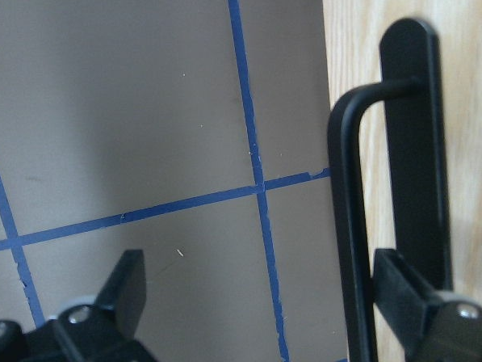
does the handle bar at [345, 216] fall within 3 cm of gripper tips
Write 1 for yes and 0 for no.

0

